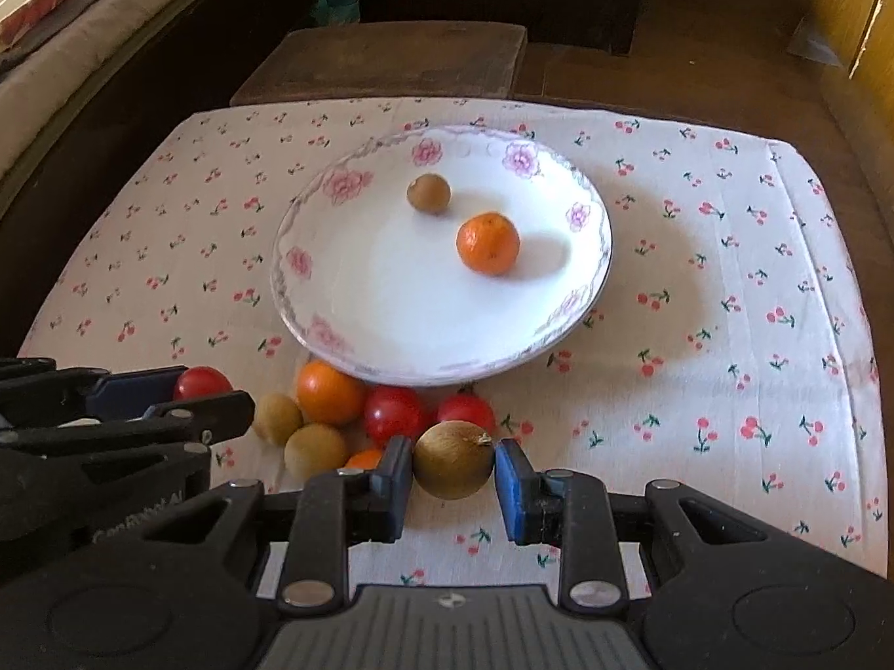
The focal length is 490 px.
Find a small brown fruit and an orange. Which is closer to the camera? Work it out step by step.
Small brown fruit: at (428, 194), depth: about 27.9 cm
Orange: at (487, 243), depth: about 25.0 cm
Comparison: 25.0 < 27.9
Closer: orange
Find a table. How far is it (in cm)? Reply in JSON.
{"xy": [742, 300], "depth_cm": 24.7}
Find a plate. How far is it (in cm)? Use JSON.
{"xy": [342, 333], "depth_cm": 24.7}
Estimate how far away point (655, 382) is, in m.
0.23
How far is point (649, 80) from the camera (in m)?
0.77
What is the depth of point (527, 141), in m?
0.28
